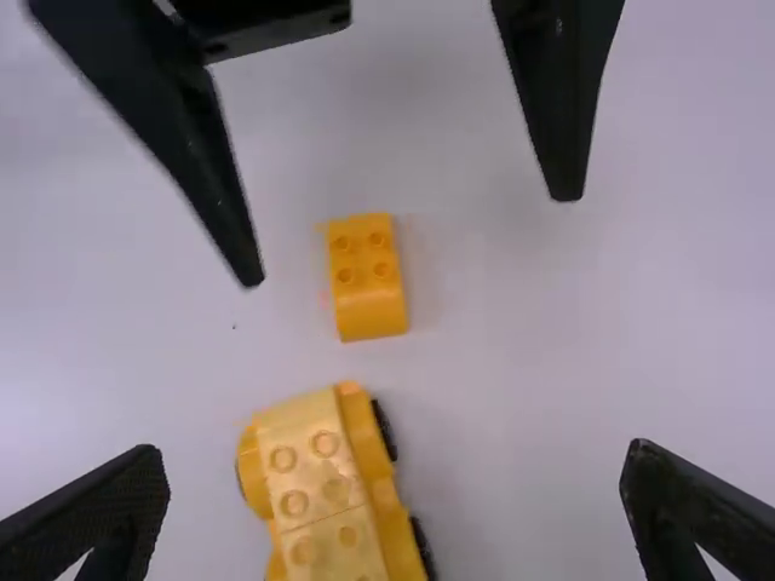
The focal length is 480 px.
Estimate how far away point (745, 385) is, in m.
0.207
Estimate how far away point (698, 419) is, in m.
0.204
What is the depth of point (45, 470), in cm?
21.7
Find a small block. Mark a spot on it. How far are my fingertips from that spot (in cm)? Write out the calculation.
Where the fingertips would meet: at (392, 470), depth ≈ 9.5 cm
Small block: at (368, 276), depth ≈ 21.2 cm
Forward = object depth − fingertip depth = 21.2 − 9.5 = 11.7 cm
Right of the fingertips ≈ -1.0 cm
Down from the fingertips ≈ -4.3 cm
Total distance = √(forward² + right² + down²) = √(11.7² + (-1.0)² + (-4.3)²) = 12.5 cm
